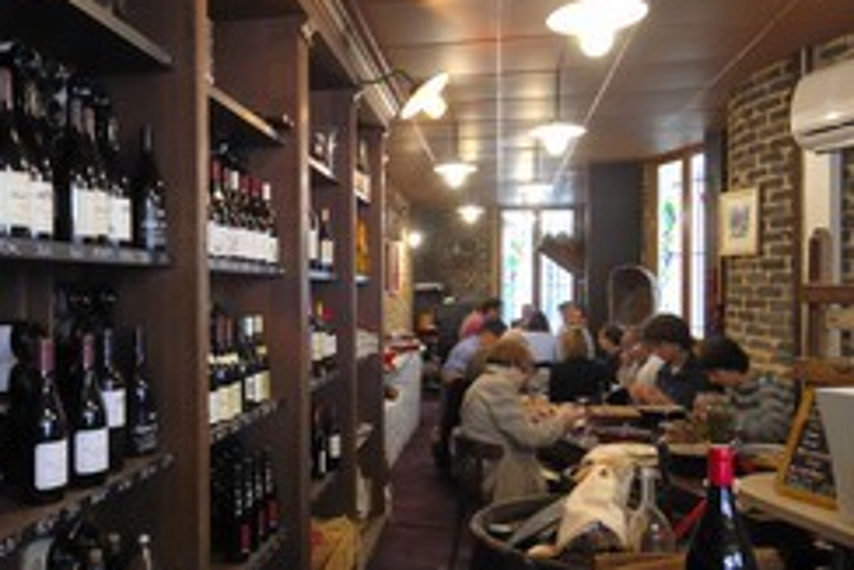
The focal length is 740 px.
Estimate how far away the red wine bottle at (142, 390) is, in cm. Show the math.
Opposite edges: (141, 330), (143, 455)
Physical size: about 30.2 cm
Apparent size = sqrt((143 - 141)^2 + (455 - 330)^2) = 125 px
Distance from the camera = focal length * physical size / apparent size = 740 * 30.2 / 125 = 178.8 cm
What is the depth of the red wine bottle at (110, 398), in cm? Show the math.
Opposite edges: (103, 327), (123, 461)
Physical size: about 30.1 cm
Apparent size = sqrt((123 - 103)^2 + (461 - 327)^2) = 135 px
Distance from the camera = focal length * physical size / apparent size = 740 * 30.1 / 135 = 165.0 cm
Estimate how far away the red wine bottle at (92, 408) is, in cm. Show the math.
Opposite edges: (85, 332), (93, 482)
Physical size: about 31.2 cm
Apparent size = sqrt((93 - 85)^2 + (482 - 332)^2) = 150 px
Distance from the camera = focal length * physical size / apparent size = 740 * 31.2 / 150 = 153.9 cm
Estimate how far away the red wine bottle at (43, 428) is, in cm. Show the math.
Opposite edges: (45, 335), (45, 501)
Physical size: about 31.6 cm
Apparent size = 501 - 335 = 166 px
Distance from the camera = focal length * physical size / apparent size = 740 * 31.6 / 166 = 140.9 cm
